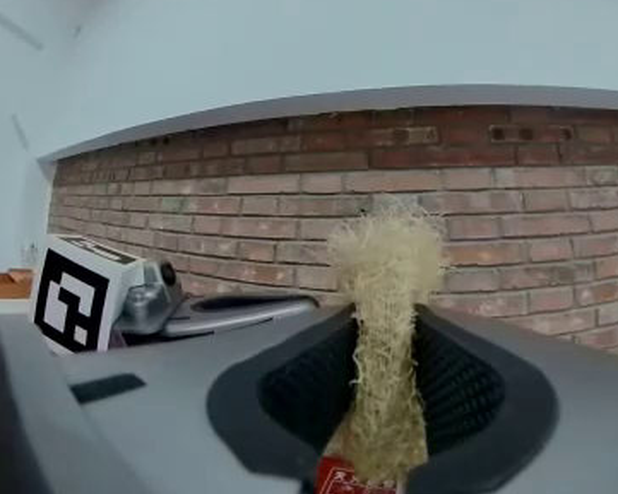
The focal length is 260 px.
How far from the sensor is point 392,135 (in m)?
0.57

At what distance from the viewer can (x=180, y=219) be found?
2.787ft

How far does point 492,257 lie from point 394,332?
1.745 feet

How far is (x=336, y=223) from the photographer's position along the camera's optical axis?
633 mm

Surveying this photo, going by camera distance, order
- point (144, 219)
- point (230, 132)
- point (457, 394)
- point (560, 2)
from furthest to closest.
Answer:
point (144, 219), point (230, 132), point (560, 2), point (457, 394)

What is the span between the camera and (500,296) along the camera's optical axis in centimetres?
48.1

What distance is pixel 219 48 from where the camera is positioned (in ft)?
2.05

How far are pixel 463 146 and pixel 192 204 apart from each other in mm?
808

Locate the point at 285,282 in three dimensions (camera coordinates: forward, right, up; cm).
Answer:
(69.1, -6.1, -9.1)

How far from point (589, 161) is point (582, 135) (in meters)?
0.07

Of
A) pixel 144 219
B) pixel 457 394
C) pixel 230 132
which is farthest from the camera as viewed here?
pixel 144 219

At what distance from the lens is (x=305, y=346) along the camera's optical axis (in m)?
0.08

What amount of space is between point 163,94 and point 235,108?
1.044ft

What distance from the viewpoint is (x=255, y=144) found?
0.73m

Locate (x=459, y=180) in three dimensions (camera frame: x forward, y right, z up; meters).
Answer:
(0.509, 0.342, 0.143)

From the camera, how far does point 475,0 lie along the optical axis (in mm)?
338

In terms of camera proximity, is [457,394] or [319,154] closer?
[457,394]

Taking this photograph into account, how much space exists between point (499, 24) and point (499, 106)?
0.676ft

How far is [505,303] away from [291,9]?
93.4 cm

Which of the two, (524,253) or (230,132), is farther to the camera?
(230,132)

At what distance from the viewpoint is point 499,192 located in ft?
1.55

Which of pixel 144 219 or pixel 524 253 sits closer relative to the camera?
pixel 524 253

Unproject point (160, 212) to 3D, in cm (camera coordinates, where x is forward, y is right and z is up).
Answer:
(89.6, -52.2, 9.7)
